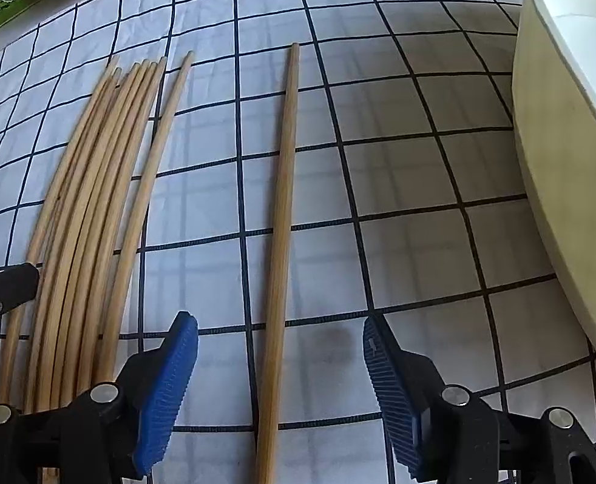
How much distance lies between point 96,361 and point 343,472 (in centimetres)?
11.1

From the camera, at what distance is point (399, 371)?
89 mm

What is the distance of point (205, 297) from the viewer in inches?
5.80

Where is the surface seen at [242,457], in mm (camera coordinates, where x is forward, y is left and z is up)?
(122, 20, -81)

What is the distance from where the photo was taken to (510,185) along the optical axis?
0.151 meters

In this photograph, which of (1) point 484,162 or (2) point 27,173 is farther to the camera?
(2) point 27,173

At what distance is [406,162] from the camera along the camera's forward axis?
16.1 centimetres

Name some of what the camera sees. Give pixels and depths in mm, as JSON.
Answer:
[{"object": "white tray", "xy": [582, 199], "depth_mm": 88}, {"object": "single chopstick", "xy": [278, 260], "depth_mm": 148}]

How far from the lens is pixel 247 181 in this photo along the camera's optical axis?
0.166 m

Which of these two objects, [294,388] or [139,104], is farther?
[139,104]

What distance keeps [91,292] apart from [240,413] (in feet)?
0.272

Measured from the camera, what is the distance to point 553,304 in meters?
0.128

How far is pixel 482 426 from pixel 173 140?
18.0 centimetres

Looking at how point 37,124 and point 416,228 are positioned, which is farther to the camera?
point 37,124

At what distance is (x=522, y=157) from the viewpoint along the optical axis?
5.36 inches

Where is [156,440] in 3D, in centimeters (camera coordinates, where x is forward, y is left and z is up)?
(7.4, 3.3, -4.7)

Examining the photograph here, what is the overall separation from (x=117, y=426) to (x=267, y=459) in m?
0.069

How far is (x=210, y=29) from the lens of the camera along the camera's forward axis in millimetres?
214
